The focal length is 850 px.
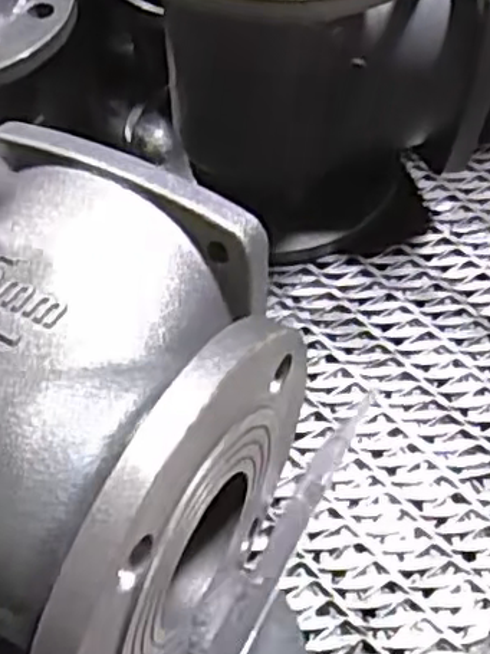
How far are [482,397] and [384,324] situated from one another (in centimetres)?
7.3

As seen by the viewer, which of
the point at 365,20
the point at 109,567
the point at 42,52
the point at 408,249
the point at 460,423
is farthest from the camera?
the point at 42,52

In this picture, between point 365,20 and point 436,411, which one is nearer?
point 365,20

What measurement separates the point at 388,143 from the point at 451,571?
0.816 ft

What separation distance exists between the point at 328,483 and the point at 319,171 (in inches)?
7.90

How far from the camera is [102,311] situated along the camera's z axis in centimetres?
33.1

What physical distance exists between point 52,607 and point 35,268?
0.14m

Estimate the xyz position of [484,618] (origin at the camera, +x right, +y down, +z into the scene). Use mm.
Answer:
(115, 140, 403)

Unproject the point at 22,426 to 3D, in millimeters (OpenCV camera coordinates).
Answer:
(-76, 34, 299)

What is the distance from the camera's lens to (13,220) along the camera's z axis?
0.36m

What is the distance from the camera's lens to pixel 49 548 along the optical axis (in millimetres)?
285

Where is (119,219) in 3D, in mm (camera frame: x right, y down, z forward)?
(-52, -45, 361)

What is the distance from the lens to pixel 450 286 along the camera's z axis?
0.53 metres

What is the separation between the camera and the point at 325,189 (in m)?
0.57

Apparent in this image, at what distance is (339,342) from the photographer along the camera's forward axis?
503mm

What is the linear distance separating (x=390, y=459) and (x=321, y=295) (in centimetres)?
11.8

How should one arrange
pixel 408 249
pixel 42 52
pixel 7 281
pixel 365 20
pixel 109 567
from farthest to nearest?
pixel 42 52 → pixel 408 249 → pixel 365 20 → pixel 7 281 → pixel 109 567

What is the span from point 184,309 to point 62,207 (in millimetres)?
69

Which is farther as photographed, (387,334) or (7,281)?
(387,334)

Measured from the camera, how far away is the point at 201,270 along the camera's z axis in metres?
0.37

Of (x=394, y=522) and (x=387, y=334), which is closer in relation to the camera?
(x=394, y=522)

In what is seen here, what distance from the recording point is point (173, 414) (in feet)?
0.87

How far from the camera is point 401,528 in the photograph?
437mm
